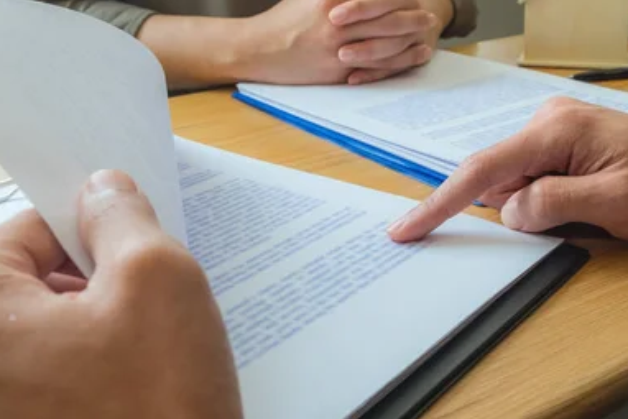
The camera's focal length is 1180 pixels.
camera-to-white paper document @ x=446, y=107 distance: 30.7 inches
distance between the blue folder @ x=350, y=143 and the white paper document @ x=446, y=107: 3.1 inches
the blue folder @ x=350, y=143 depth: 29.1 inches
